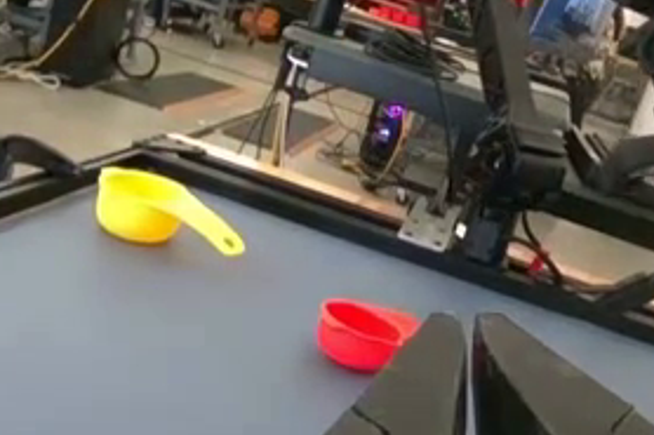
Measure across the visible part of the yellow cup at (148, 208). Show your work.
Physical span ≈ 10.2 cm
Edges: (96, 201), (222, 218)
Span in pixels = √((222 − 96)² + (218 − 201)²) = 127 px
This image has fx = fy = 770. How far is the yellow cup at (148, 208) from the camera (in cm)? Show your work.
Distance from the camera = focal length × physical span / span in pixels = 770 × 10.2 / 127 = 61.8 cm
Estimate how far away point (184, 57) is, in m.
5.47
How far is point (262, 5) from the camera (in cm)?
540.8
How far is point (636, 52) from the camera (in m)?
0.63
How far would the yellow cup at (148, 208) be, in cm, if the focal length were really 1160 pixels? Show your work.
Distance from the camera = focal length × physical span / span in pixels = 1160 × 10.2 / 127 = 93.2 cm
